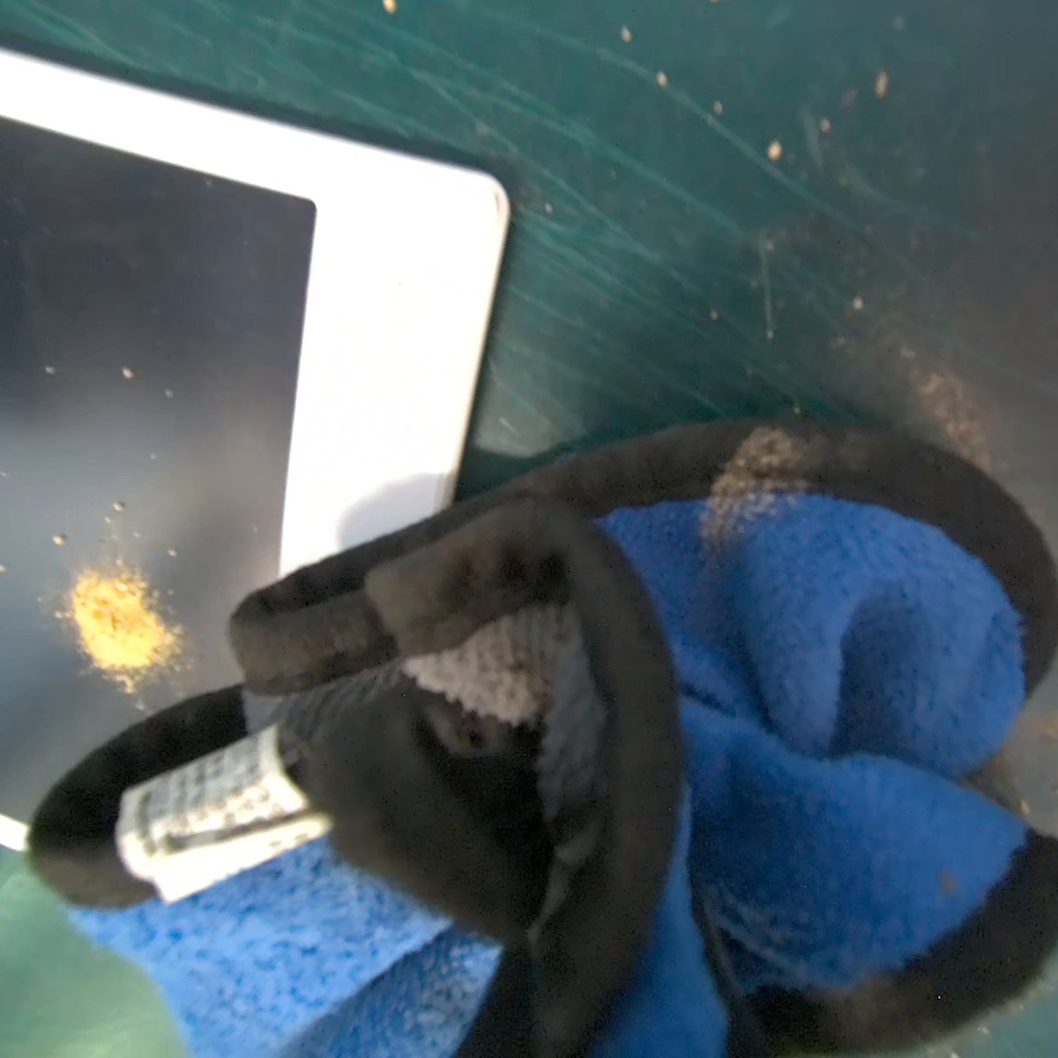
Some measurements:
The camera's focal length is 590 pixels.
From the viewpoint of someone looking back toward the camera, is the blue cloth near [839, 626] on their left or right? left
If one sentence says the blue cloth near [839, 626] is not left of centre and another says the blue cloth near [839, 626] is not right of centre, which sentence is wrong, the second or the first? the second
